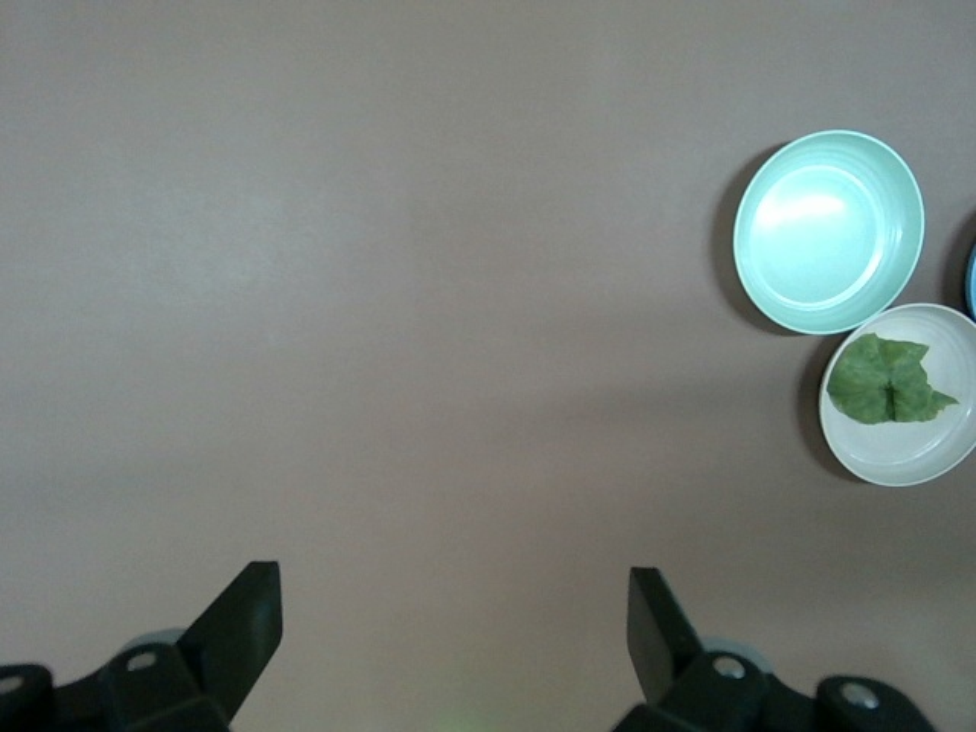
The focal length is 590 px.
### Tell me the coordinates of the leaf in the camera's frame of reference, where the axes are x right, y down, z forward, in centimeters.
(40.4, 0.8, 61.3)

